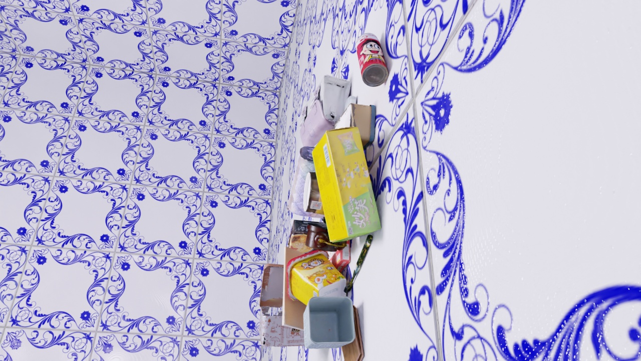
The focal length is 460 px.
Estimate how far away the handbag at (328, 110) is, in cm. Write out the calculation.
Edge pixels: (341, 78), (305, 146)
True span ≈ 21.6 cm
Apparent span = √((341 - 305)² + (146 - 78)²) = 77 px
Depth = focal length × true span / apparent span = 460 × 21.6 / 77 = 129.0 cm
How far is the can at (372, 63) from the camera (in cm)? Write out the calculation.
Edge pixels: (365, 33), (377, 86)
True span ≈ 11.3 cm
Apparent span = √((377 - 365)² + (86 - 33)²) = 54 px
Depth = focal length × true span / apparent span = 460 × 11.3 / 54 = 96.3 cm
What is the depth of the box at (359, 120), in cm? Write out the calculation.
Edge pixels: (364, 105), (364, 147)
True span ≈ 9.7 cm
Apparent span = 147 - 105 = 42 px
Depth = focal length × true span / apparent span = 460 × 9.7 / 42 = 106.2 cm
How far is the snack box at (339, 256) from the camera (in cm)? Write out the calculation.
Edge pixels: (329, 259), (351, 243)
True span ≈ 6.6 cm
Apparent span = √((351 - 329)² + (259 - 243)²) = 27 px
Depth = focal length × true span / apparent span = 460 × 6.6 / 27 = 112.4 cm
